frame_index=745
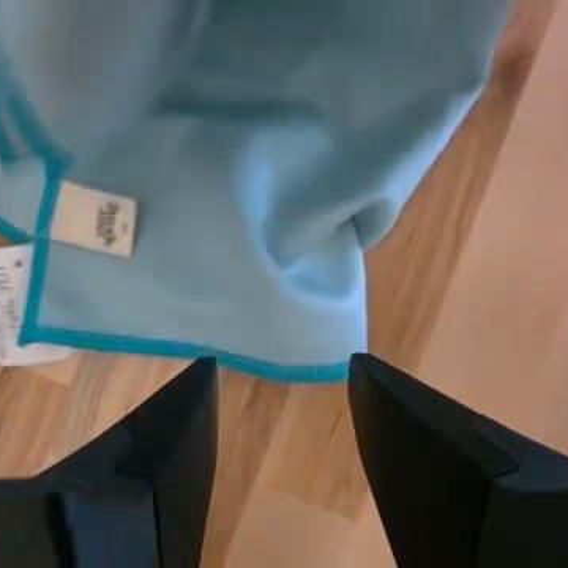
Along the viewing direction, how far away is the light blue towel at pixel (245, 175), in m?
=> 0.196 meters, roughly.
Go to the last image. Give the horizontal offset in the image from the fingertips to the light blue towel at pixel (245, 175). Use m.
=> I'd say 0.006 meters left.
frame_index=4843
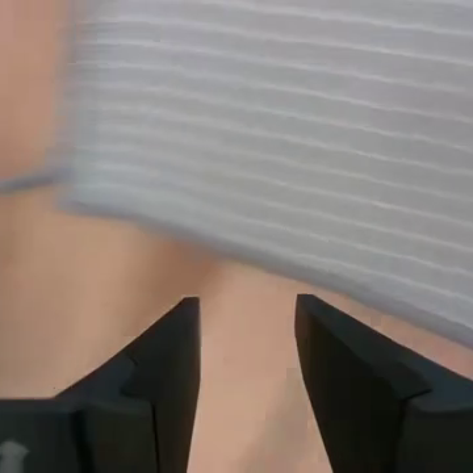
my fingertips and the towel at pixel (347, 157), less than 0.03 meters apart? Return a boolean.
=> False
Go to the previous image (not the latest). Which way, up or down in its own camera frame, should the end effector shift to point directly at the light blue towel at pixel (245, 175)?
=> Up, toward the light blue towel at pixel (245, 175).
